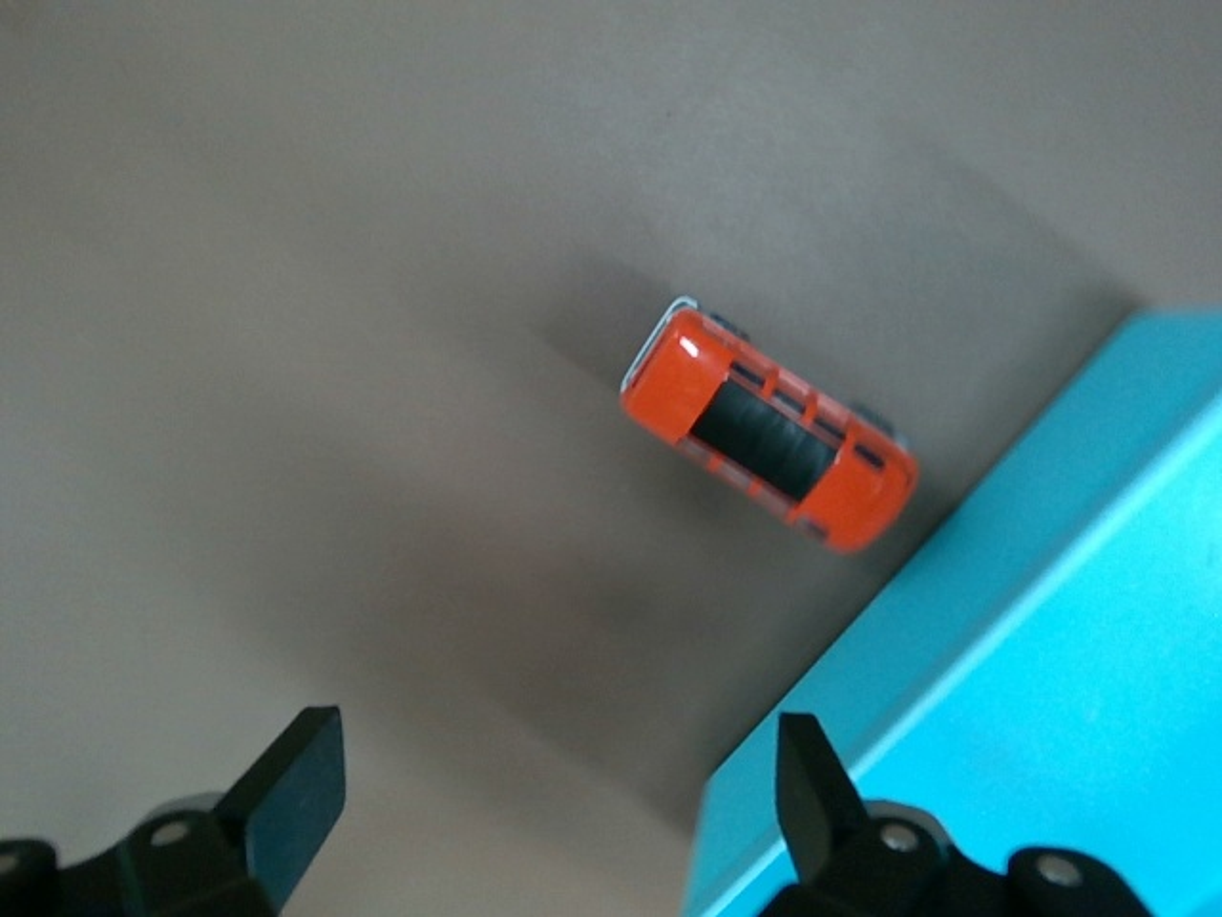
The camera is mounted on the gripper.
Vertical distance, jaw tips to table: 0.19 meters.
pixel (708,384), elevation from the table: 0.06 meters.
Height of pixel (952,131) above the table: 0.00 meters.
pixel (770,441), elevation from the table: 0.06 meters.
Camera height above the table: 0.33 meters.
